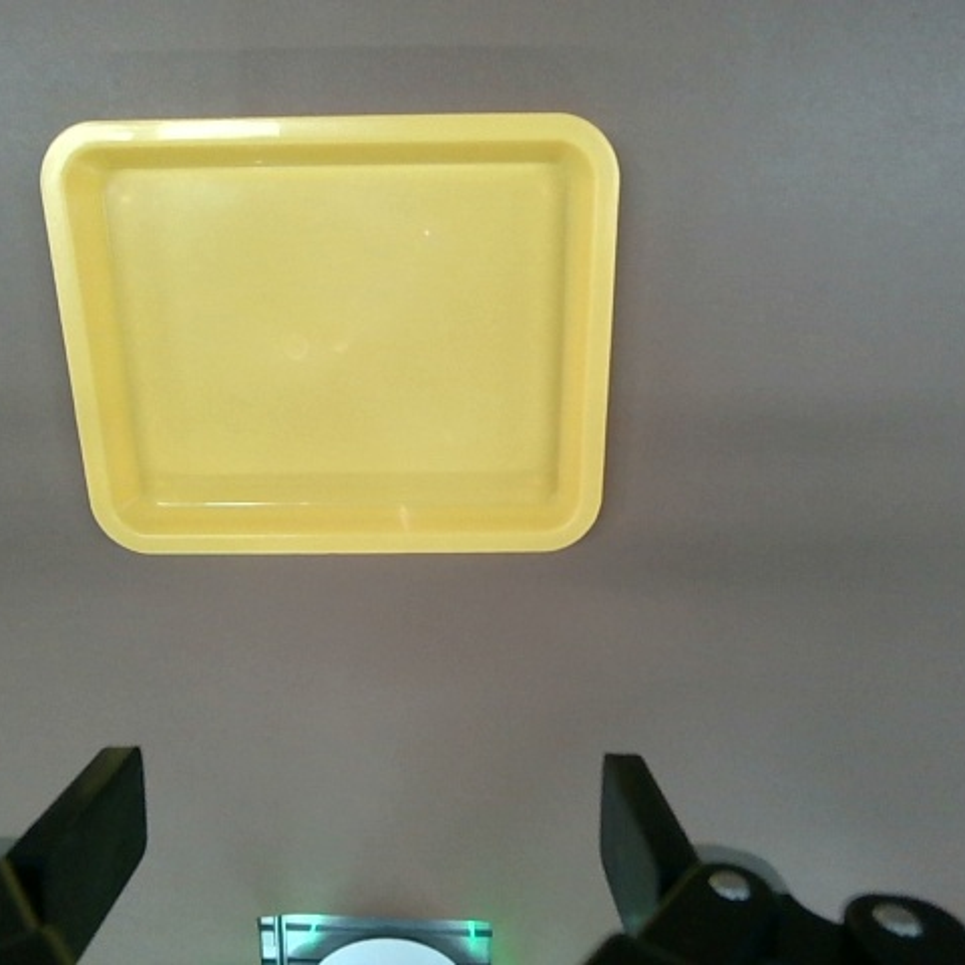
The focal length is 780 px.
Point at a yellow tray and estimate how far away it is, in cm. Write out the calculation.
Position in the image: (336, 322)
Endpoints: (64, 337), (607, 331)
Apparent size = sqrt((607 - 64)^2 + (337 - 331)^2) = 543 px
Actual size ≈ 33.4 cm
Distance from the camera = focal length * actual size / apparent size = 780 * 33.4 / 543 = 48.0 cm
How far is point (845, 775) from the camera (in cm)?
59.4
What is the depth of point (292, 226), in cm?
47.8
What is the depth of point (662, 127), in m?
0.458
